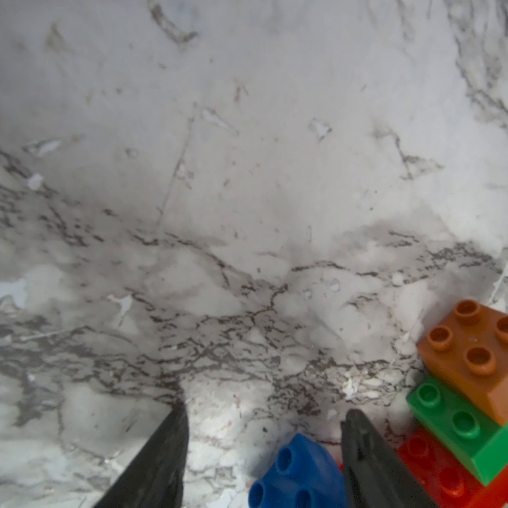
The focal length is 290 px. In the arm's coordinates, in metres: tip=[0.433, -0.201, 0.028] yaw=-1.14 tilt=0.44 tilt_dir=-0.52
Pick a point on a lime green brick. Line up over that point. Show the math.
Lime green brick: pixel (484, 445)
Going straight down, the gripper lands at: (253, 398)
Offset right in the image ≈ 0.074 m
Offset up in the image ≈ -0.012 m
Image right, in the arm's axes = (cos(yaw), sin(yaw)) = (cos(-1.14), sin(-1.14)) = (0.418, -0.909)
Image up, in the arm's axes = (-sin(yaw), cos(yaw)) = (0.909, 0.418)
Move = offset right × image right + offset up × image up = 0.074 × (0.418, -0.909) + (-0.012) × (0.909, 0.418) = (0.020, -0.072) m
Target = tip + move = (0.433, -0.201) + (0.020, -0.072) = (0.453, -0.273) m
Length of the move = √(0.020² + (-0.072)²) = 0.075 m
Lined up to begin with (within 0.02 m)? 0.075 ≥ 0.02, so no
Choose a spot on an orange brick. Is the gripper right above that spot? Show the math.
Orange brick: pixel (490, 355)
Going straight down, the gripper lands at: (253, 398)
Offset right in the image ≈ 0.079 m
Offset up in the image ≈ 0.016 m
Image right, in the arm's axes = (cos(yaw), sin(yaw)) = (cos(-1.14), sin(-1.14)) = (0.418, -0.909)
Image up, in the arm's axes = (-sin(yaw), cos(yaw)) = (0.909, 0.418)
Move = offset right × image right + offset up × image up = 0.079 × (0.418, -0.909) + 0.016 × (0.909, 0.418) = (0.048, -0.065) m
Target = tip + move = (0.433, -0.201) + (0.048, -0.065) = (0.481, -0.266) m
Length of the move = √(0.048² + (-0.065)²) = 0.081 m
Lined up (within 0.02 m)? 0.081 ≥ 0.02, so no
